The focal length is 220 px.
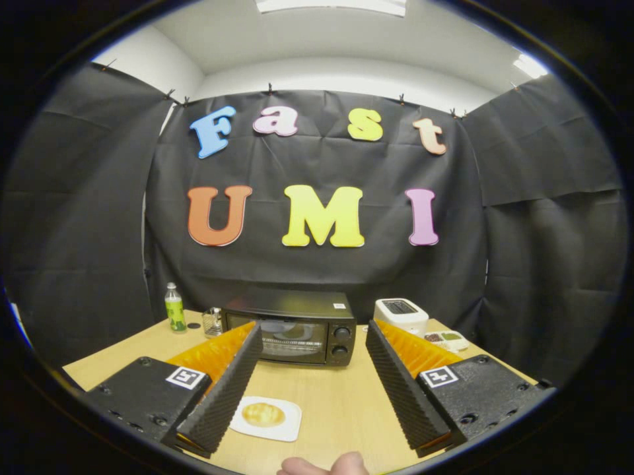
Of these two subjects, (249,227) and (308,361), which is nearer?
(308,361)

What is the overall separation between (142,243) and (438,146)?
1.673 meters

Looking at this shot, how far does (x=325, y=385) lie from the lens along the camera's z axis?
15.88 inches

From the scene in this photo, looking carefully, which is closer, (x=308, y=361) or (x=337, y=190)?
(x=308, y=361)

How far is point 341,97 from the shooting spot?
38.21 inches

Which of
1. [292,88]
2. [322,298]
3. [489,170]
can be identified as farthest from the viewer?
[292,88]

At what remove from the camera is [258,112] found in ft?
3.110

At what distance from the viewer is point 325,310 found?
508 millimetres

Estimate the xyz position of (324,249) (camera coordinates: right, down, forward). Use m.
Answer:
(0.032, 0.059, 0.908)

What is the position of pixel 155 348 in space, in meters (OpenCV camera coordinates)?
(-0.511, 0.394, 0.442)

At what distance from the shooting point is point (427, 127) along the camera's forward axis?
970 mm

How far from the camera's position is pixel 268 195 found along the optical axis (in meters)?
0.932

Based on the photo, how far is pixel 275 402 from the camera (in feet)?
1.055

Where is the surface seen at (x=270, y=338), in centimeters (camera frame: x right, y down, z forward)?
(-11.7, 29.1, 47.8)

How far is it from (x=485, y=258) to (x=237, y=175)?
4.491 ft

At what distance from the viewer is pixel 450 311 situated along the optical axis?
914mm

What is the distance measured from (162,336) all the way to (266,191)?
0.811m

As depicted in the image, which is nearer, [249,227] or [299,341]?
[299,341]

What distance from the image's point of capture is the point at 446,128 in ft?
3.182

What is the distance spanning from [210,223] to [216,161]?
0.362 m

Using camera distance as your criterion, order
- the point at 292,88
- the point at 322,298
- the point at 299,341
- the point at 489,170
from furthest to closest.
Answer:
the point at 292,88 > the point at 489,170 > the point at 322,298 > the point at 299,341

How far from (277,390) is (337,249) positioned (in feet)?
2.189

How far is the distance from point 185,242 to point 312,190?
2.107 feet
